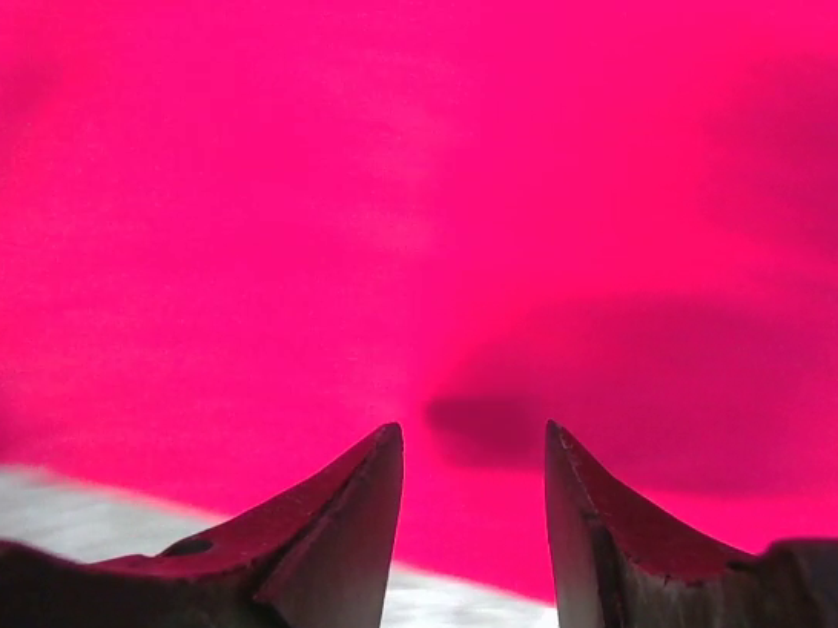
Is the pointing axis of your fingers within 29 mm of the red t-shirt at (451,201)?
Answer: no
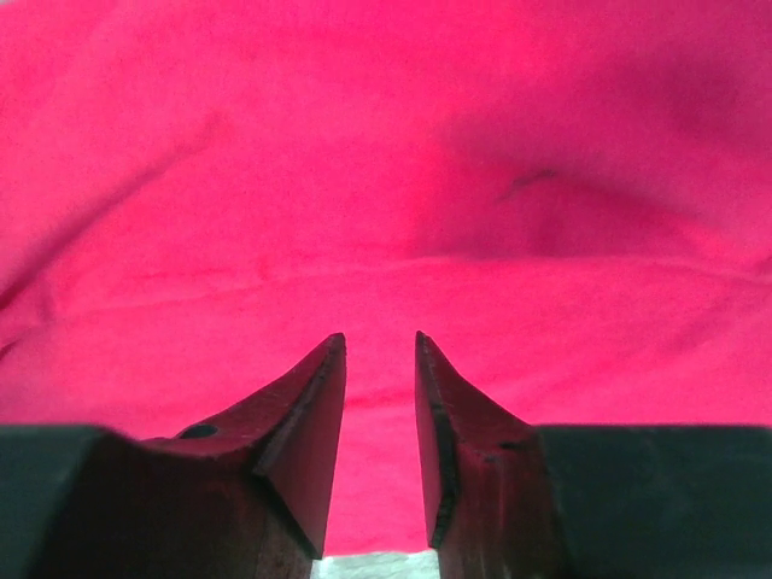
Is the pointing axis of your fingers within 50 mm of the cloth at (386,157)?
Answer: yes
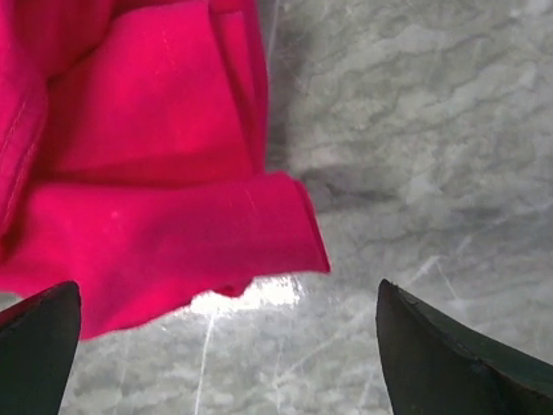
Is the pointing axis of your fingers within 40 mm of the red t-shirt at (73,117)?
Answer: no
